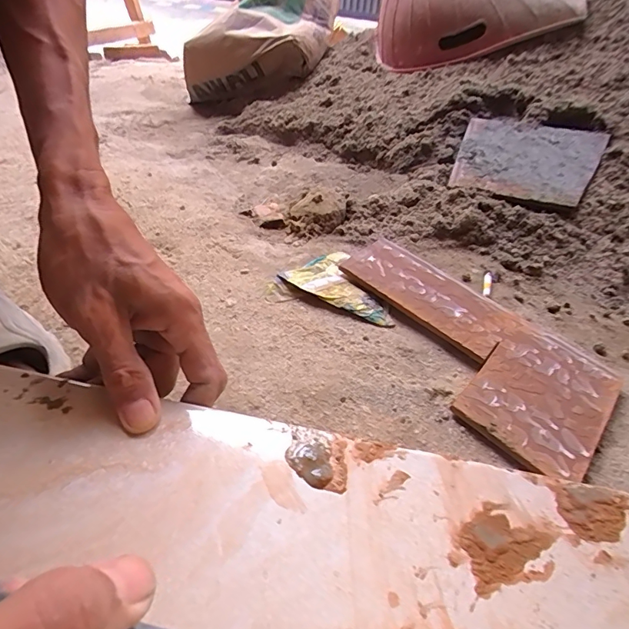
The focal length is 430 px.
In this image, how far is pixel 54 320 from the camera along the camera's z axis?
1.419 feet

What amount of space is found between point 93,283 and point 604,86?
0.861 m

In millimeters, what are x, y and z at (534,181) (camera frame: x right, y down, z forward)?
(316, -191, 617)

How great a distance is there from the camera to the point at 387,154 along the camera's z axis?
74.1cm

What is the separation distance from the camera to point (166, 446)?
24.2 centimetres

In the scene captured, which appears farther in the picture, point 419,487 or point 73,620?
point 419,487

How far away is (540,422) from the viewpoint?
0.376m

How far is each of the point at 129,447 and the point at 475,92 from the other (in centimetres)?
78.9

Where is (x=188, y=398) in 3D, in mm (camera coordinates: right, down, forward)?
(-78, 52, 267)

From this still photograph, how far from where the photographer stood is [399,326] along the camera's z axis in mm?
468

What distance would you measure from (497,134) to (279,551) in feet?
2.328

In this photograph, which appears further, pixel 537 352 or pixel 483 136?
pixel 483 136

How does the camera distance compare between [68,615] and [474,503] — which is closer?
[68,615]

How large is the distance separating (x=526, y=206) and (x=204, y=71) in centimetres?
80.9

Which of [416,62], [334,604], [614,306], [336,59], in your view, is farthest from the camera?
[336,59]

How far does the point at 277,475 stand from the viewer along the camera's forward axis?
9.20 inches

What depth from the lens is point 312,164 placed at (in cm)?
80.1

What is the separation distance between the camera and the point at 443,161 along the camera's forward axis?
2.228ft

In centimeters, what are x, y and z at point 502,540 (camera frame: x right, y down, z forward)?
(9.5, 11.4, 21.7)

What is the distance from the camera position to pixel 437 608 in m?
0.194

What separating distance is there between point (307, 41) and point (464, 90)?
39.5 centimetres

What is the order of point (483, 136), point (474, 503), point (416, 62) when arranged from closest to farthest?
point (474, 503), point (483, 136), point (416, 62)

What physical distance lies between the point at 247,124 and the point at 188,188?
0.309 meters
